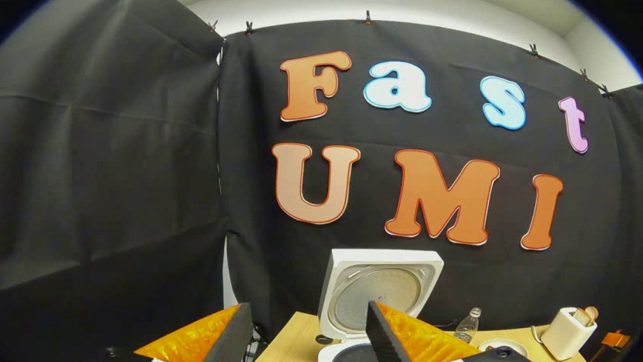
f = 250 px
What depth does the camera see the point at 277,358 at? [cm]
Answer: The camera is 50.0 cm from the point at 277,358.
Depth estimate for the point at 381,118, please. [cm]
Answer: Approximately 79.4 cm.
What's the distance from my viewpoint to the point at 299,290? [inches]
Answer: 35.5 in or so.
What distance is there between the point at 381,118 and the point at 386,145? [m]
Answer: Somewhere around 0.108 m.
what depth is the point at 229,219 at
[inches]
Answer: 38.0 in from the camera.
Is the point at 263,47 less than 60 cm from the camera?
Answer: no
